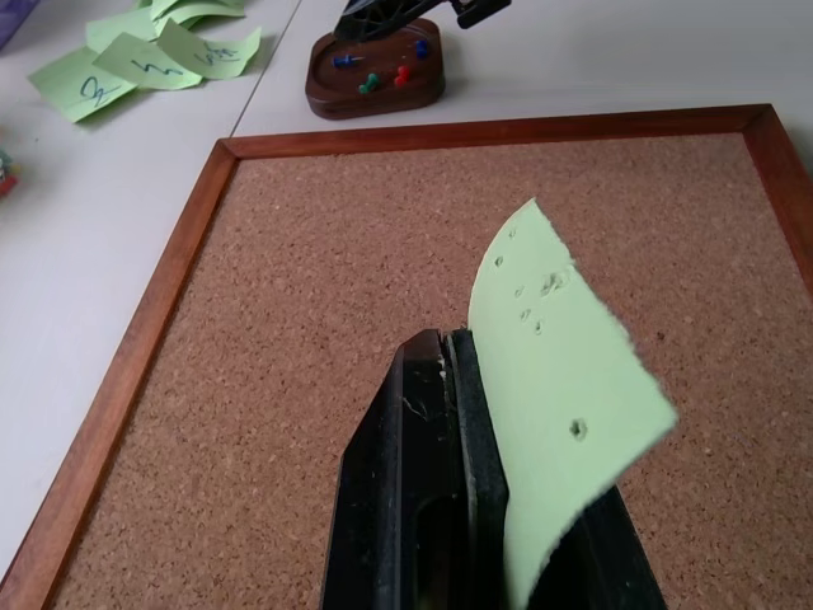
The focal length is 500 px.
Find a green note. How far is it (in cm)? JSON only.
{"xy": [131, 57], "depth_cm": 37.2}
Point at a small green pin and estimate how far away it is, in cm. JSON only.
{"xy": [371, 83], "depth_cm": 30.1}
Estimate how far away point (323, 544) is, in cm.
16.2
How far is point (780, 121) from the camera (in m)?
0.223
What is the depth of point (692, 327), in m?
0.180
